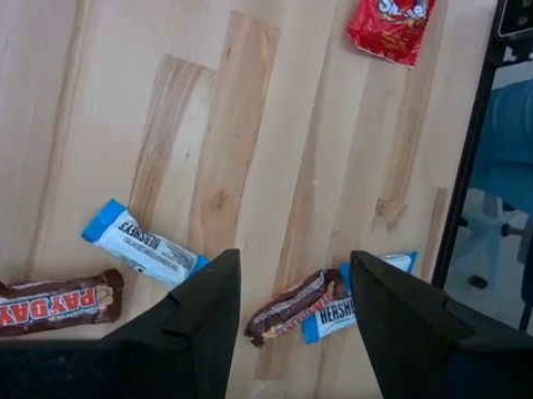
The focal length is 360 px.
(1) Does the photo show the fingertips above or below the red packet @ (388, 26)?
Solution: below
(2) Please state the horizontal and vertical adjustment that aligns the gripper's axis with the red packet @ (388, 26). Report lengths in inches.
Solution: 3.8 in right; 3.7 in up
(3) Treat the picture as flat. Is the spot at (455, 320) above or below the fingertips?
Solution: below
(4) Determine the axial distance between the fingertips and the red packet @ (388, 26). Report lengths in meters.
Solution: 0.246 m
